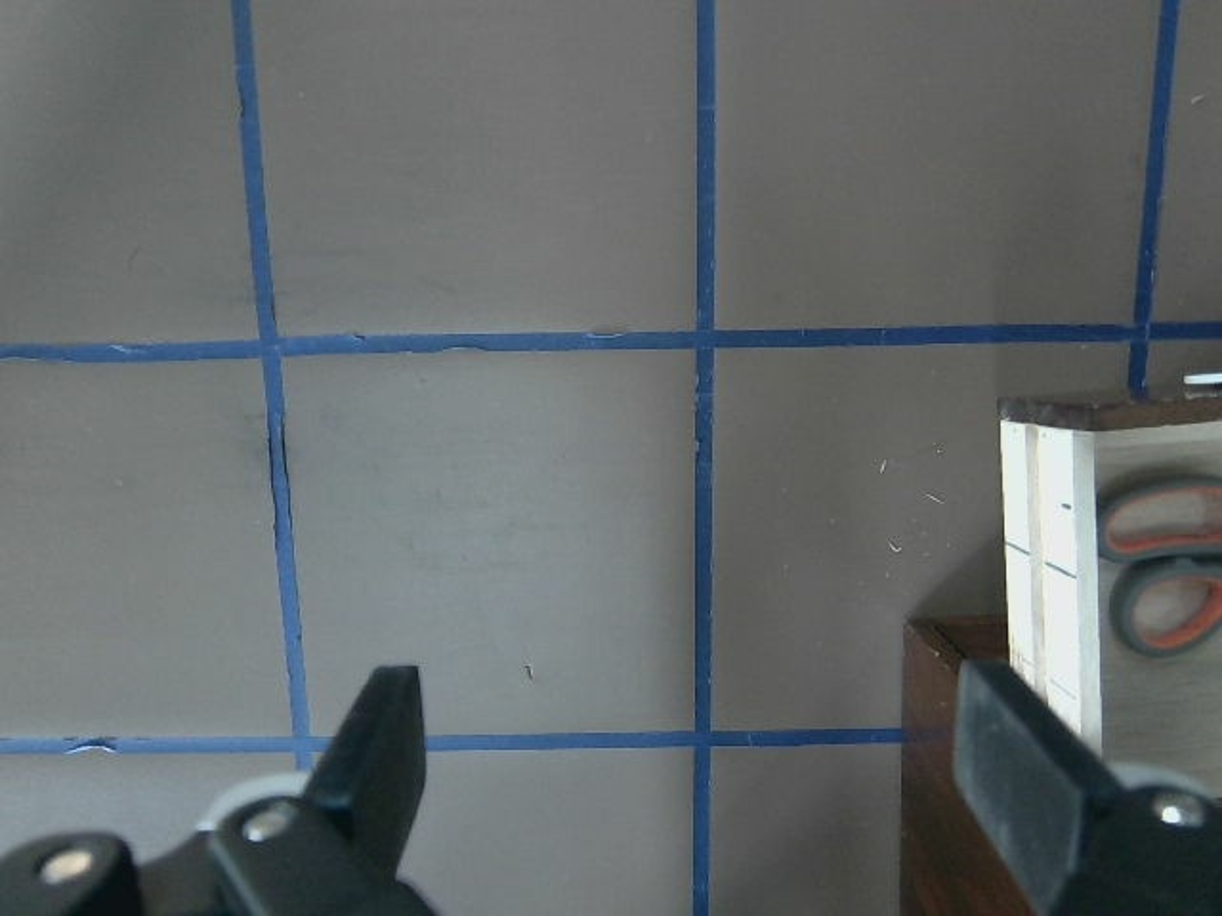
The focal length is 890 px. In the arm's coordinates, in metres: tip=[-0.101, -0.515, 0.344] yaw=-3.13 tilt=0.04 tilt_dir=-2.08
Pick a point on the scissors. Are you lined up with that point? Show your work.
Scissors: pixel (1159, 529)
Going straight down, the gripper lands at: (648, 421)
Error right in the picture ≈ 0.217 m
Error up in the picture ≈ -0.035 m
Picture right, in the arm's axes = (cos(yaw), sin(yaw)) = (cos(-3.13), sin(-3.13)) = (-1.000, -0.012)
Picture up, in the arm's axes = (-sin(yaw), cos(yaw)) = (0.012, -1.000)
Move = error right · picture right + error up · picture up = 0.217 · (-1.000, -0.012) + (-0.035) · (0.012, -1.000) = (-0.217, 0.032) m
Goal = tip + move = (-0.101, -0.515) + (-0.217, 0.032) = (-0.318, -0.483) m
Distance to move = √((-0.217)² + 0.032²) = 0.219 m
Lined up (within 0.02 m)? 0.219 ≥ 0.02, so no
